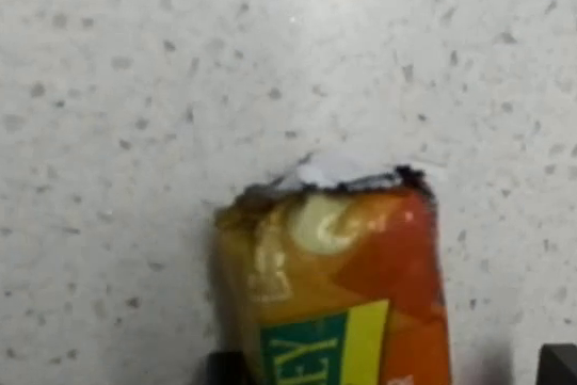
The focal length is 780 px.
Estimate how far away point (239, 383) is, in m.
0.150
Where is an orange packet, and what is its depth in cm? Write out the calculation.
Position in the image: (325, 249)
Endpoints: (252, 372), (449, 353)
Apparent size = sqrt((449 - 252)^2 + (372 - 353)^2) = 198 px
Actual size: about 3.7 cm
Depth = focal length * actual size / apparent size = 780 * 3.7 / 198 = 14.6 cm
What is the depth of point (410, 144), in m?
0.162
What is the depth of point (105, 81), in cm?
14.8
